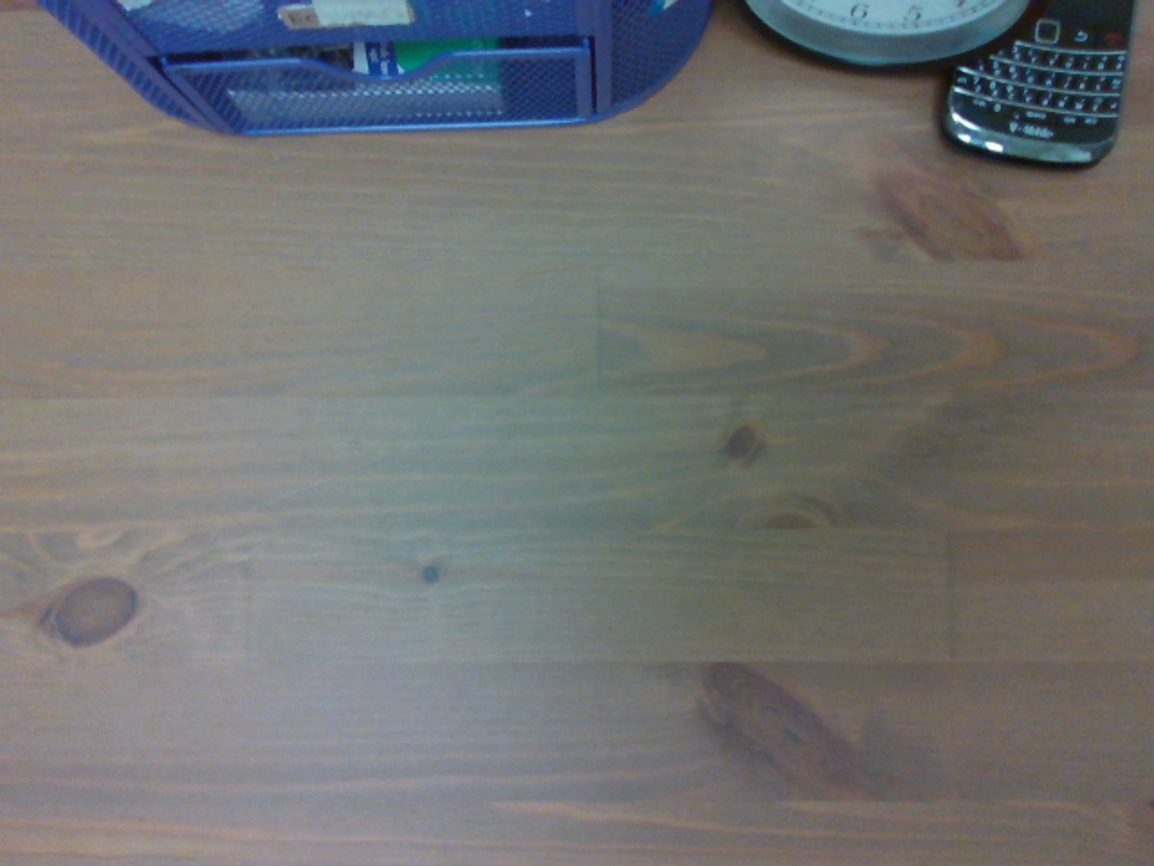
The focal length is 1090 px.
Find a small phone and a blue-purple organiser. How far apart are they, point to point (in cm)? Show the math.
Small phone: pixel (1039, 100), depth ≈ 41.8 cm
Blue-purple organiser: pixel (246, 67), depth ≈ 39.7 cm
Gap across the image ≈ 29.4 cm
Depth gap = 41.8 − 39.7 = 2.1 cm
Total distance = √(gap across the image² + depth gap²) = √(29.4² + 2.1²) = 29.5 cm
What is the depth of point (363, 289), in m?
0.434
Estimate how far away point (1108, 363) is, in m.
0.415
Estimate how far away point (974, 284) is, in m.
0.418
